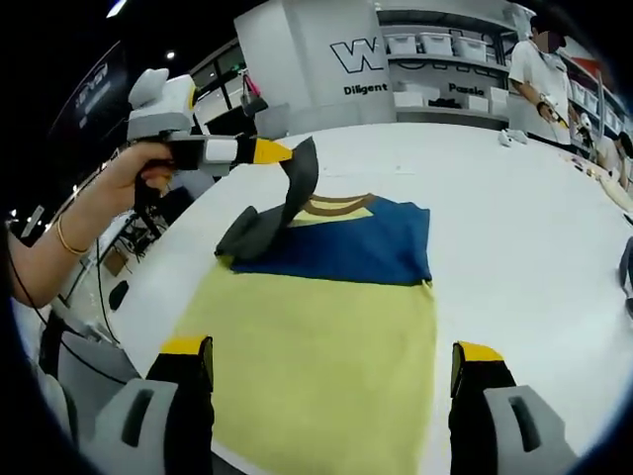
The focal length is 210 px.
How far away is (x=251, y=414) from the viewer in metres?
0.155

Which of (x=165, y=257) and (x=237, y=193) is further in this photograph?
(x=237, y=193)

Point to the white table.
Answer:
[514,228]

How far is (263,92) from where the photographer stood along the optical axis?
1996 mm

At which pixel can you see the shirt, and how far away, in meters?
(326,317), 0.228 meters

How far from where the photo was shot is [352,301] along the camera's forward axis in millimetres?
236

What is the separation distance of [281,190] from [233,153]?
1.164 ft

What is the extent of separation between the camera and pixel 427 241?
10.76 inches

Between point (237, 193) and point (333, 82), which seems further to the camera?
point (333, 82)

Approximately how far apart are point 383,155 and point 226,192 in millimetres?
512

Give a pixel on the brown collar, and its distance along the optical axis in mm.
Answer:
(336, 205), 387 mm

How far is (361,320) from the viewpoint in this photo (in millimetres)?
216

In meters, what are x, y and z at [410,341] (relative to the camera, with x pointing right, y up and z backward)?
(0.083, -0.094, -0.183)

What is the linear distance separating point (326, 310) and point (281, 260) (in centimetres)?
11.4

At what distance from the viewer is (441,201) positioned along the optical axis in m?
0.335

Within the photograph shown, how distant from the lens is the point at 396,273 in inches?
9.66

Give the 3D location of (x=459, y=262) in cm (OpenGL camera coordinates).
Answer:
(17.1, -1.9, -23.5)

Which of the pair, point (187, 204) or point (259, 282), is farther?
point (187, 204)

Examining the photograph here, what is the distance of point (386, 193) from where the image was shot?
38.9 centimetres

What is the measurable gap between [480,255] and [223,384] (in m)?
0.366
